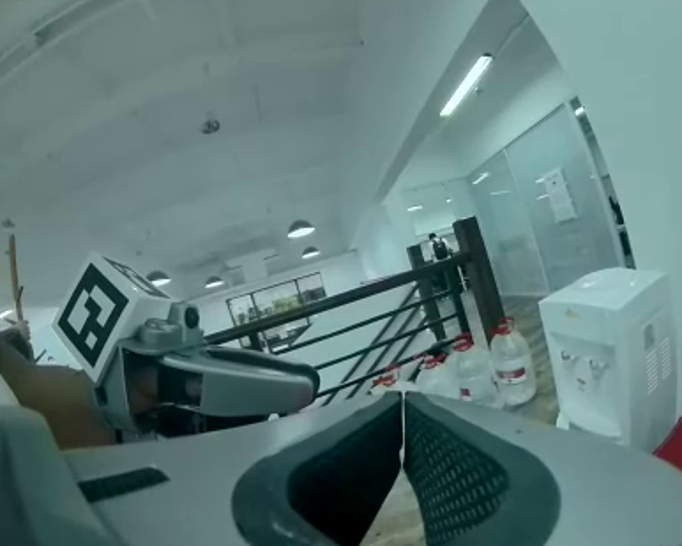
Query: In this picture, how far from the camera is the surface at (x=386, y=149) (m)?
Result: 2.65 meters
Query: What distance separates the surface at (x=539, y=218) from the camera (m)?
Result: 3.01 meters
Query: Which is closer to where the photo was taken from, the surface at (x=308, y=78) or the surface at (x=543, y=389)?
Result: the surface at (x=543, y=389)
